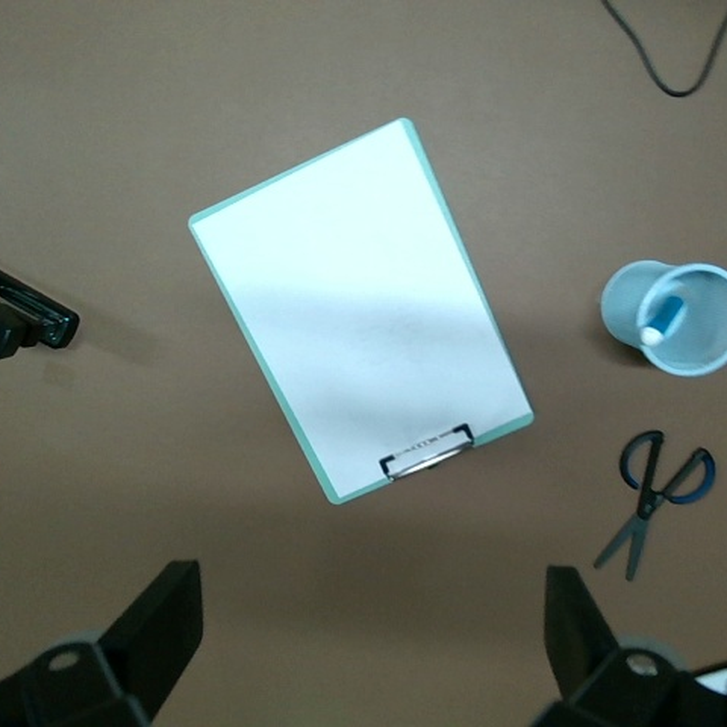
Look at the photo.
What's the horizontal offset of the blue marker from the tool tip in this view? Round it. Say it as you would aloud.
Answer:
twenty-one centimetres right
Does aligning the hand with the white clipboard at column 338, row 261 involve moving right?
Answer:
no
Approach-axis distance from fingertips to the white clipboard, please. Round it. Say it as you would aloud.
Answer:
forty centimetres
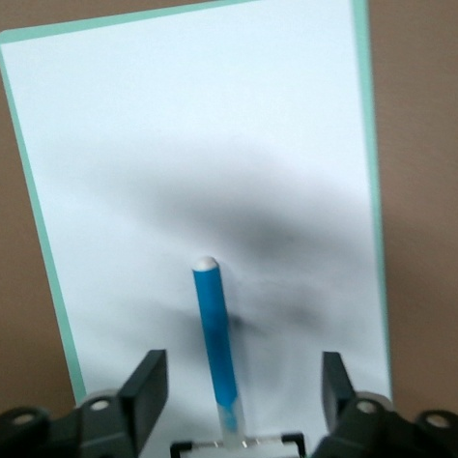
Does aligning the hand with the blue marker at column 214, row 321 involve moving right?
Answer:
no
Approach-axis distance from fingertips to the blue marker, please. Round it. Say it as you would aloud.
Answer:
eight centimetres
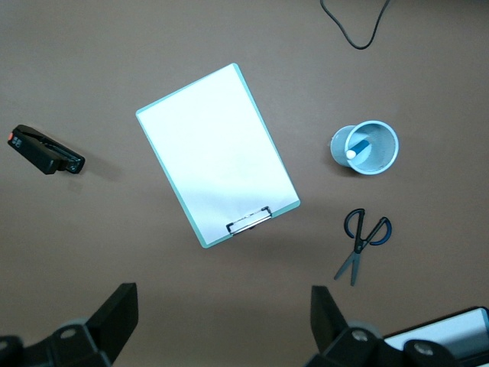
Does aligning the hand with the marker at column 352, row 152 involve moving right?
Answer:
yes
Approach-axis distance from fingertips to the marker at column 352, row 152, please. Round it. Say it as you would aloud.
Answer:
thirty-two centimetres
